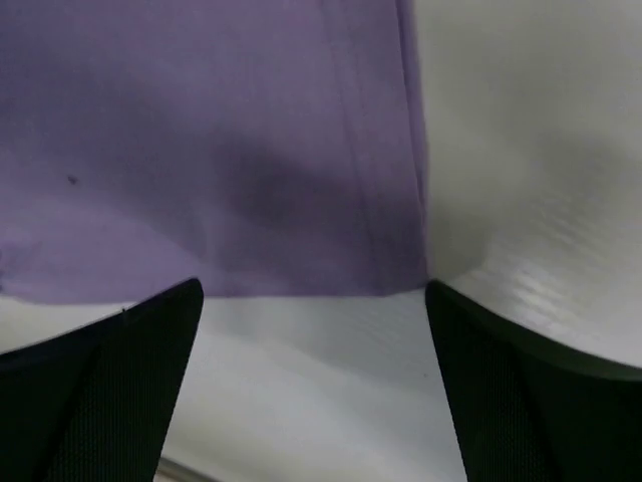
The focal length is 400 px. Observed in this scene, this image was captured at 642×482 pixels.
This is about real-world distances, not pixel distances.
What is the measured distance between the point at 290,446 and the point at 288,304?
4.15 inches

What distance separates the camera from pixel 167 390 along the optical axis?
0.390ft

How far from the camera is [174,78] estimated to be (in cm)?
13.0

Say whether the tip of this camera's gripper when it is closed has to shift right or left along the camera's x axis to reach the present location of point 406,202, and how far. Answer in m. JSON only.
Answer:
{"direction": "right", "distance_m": 0.032}

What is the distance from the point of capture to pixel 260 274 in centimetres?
16.4

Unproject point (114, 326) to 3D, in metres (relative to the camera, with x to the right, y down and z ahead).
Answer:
(-0.054, 0.022, 0.097)

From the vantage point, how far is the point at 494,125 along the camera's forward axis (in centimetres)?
11.9

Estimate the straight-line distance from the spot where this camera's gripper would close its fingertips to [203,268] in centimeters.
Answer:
5.2

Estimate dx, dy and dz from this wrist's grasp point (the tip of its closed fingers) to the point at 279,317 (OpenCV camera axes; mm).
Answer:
(-17, 16, 26)

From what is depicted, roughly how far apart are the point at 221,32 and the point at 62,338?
3.77 inches

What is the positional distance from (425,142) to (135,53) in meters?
0.099

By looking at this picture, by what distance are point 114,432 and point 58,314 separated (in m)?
0.145

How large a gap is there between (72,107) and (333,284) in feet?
0.384

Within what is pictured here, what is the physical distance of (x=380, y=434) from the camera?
204mm

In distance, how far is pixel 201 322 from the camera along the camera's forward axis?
0.186 metres

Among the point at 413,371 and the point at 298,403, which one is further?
the point at 298,403

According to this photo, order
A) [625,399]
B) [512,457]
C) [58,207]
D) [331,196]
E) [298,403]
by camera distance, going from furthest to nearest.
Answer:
[298,403] → [58,207] → [331,196] → [512,457] → [625,399]

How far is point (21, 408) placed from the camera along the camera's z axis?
0.209 feet

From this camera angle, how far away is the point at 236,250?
0.524ft

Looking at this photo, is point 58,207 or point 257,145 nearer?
point 257,145

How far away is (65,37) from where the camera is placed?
0.423 feet

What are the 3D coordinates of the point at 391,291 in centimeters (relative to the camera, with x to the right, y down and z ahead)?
(2.4, 2.1, 15.6)

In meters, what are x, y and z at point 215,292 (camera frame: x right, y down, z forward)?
(-0.051, 0.024, 0.173)

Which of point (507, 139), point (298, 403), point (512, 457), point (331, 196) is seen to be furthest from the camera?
point (298, 403)

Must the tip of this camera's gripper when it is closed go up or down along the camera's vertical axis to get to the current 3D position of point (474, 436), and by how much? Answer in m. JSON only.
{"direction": "down", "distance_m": 0.033}

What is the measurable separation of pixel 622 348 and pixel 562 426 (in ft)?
0.381

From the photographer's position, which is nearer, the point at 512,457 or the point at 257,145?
the point at 512,457
